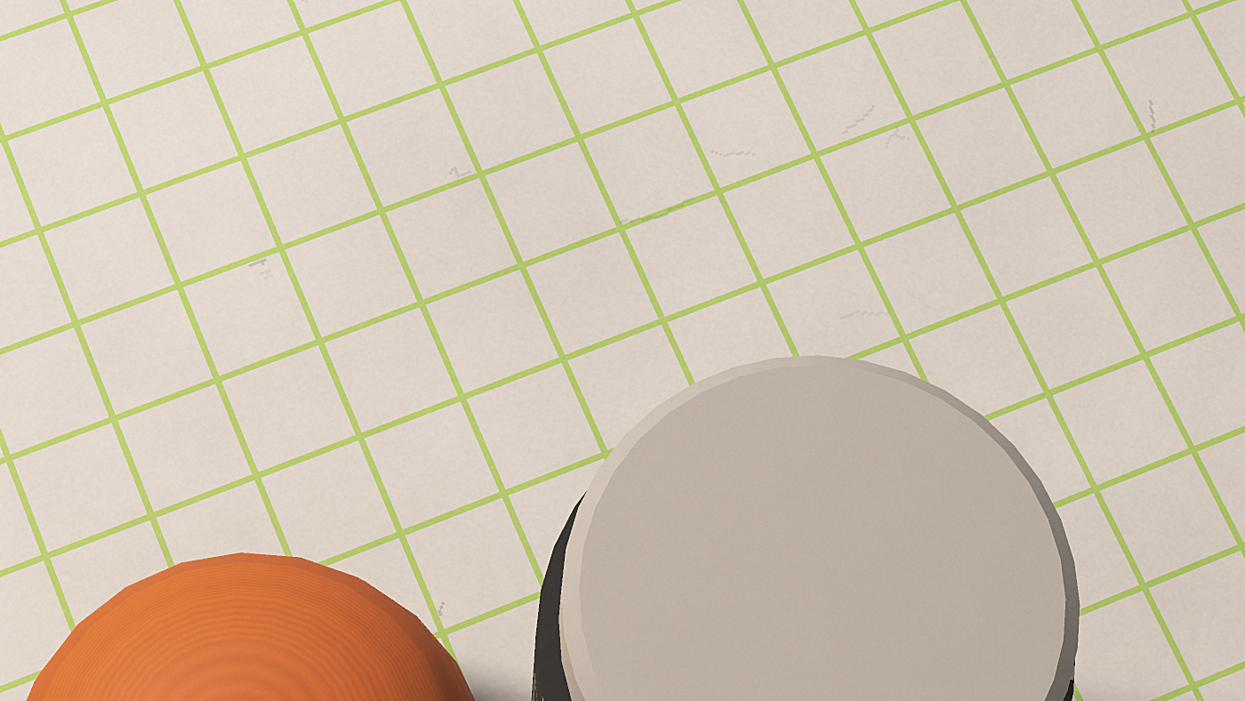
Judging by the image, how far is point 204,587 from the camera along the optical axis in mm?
449

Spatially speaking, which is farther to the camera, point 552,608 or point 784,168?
point 784,168

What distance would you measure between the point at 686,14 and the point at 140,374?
0.355ft

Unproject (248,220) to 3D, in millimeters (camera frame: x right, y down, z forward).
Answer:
(-60, -21, 528)

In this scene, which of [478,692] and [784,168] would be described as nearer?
[478,692]

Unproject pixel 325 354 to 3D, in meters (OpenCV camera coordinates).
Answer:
(-0.047, 0.001, 0.521)

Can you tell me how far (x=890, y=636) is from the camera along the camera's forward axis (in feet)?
1.238

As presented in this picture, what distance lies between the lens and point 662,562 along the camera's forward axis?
14.94 inches

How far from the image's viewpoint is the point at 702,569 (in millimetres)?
379

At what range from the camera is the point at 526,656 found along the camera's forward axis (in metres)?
0.504

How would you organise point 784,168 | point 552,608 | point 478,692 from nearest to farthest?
point 552,608 < point 478,692 < point 784,168

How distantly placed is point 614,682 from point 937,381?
6.36 inches

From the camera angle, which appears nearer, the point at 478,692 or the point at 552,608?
the point at 552,608

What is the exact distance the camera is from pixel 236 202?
1.737ft

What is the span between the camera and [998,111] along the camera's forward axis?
1.775 feet

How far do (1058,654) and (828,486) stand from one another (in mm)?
33

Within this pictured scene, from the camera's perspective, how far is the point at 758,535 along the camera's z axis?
0.381 m

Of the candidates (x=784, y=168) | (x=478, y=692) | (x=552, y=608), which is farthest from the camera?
(x=784, y=168)

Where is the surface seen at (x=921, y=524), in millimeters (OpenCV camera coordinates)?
(35, 20, 382)

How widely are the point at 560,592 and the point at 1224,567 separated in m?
0.156

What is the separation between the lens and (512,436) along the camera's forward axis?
517 mm

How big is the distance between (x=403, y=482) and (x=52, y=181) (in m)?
0.077

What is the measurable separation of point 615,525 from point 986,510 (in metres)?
0.043
